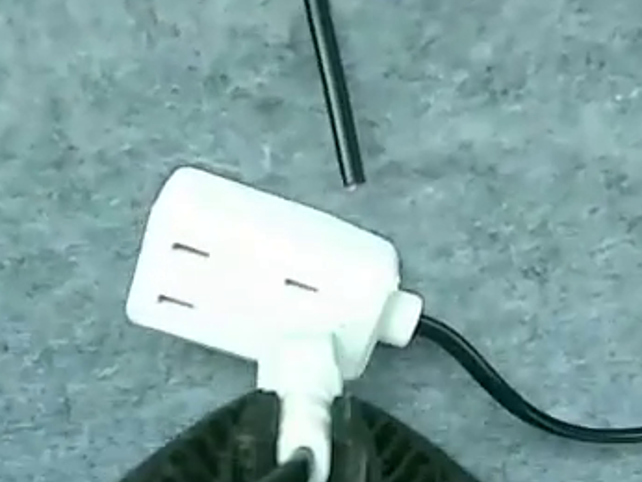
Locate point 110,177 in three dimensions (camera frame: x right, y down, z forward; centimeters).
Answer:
(-4.3, -1.3, 17.3)

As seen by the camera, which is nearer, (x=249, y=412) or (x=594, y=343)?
(x=249, y=412)

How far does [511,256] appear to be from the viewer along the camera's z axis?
6.86 inches

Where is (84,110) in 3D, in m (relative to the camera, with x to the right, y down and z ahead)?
(-0.046, -0.026, 0.168)

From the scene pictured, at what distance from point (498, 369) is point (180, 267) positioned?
7.4 cm

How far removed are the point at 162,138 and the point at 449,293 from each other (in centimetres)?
6.8

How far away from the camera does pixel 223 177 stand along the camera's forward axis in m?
0.171

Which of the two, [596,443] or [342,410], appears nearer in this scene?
[342,410]

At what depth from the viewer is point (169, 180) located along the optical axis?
162 millimetres

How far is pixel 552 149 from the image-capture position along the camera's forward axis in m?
0.165

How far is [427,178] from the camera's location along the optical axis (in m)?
0.169

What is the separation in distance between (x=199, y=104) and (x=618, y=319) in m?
0.099

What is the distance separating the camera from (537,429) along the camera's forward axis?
189 mm

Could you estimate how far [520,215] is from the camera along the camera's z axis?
0.171m

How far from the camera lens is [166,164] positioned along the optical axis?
0.171 meters

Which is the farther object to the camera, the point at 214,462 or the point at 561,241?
the point at 561,241

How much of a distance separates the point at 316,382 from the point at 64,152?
2.88 inches

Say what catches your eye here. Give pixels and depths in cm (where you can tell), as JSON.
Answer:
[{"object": "white plug stem", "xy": [303, 390], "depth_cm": 13.4}, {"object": "black cord", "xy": [641, 432]}, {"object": "white outlet block", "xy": [260, 279], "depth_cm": 16.0}]
